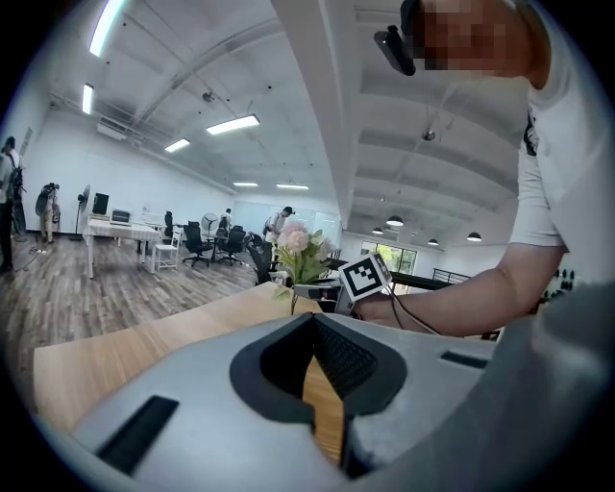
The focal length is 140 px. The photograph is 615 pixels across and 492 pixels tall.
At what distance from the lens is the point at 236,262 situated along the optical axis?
4.021 m

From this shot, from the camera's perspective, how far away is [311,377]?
1.081 ft

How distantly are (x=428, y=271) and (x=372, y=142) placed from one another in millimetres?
5370

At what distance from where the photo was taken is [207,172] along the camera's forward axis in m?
4.510

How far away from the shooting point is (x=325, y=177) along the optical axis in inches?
197.41

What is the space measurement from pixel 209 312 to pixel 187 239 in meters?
3.411

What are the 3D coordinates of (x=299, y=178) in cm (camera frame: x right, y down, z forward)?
(-36.5, -265.4, 547.6)

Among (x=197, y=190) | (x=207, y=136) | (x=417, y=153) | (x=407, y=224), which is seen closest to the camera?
(x=417, y=153)

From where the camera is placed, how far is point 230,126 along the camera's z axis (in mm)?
1893

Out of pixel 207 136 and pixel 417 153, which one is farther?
pixel 207 136

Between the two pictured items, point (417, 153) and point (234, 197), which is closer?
point (417, 153)

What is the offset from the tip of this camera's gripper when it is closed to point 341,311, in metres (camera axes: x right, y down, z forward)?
(0.050, 0.065, 0.129)

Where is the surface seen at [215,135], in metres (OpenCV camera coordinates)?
(-2.632, -3.098, 3.137)

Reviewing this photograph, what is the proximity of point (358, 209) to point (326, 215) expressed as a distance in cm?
160.4

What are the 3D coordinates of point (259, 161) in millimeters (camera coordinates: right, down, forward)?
(-1716, -2938, 4598)

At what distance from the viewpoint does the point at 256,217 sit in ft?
18.089

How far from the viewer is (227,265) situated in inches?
139.21

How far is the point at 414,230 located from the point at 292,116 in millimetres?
5899

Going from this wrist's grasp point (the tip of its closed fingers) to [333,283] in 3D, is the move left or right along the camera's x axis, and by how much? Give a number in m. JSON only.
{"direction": "right", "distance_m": 0.042}

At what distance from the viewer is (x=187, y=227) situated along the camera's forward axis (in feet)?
9.619

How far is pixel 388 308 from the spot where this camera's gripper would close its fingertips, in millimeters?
177

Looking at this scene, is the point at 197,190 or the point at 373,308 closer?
the point at 373,308

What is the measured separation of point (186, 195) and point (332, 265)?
5.790m

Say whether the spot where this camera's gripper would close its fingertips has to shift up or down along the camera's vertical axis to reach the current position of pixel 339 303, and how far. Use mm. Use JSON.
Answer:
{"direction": "down", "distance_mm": 49}

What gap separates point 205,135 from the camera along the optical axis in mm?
3080

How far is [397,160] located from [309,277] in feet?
13.757

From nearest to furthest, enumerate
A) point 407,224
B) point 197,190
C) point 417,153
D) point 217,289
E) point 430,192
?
point 217,289 < point 417,153 < point 430,192 < point 197,190 < point 407,224
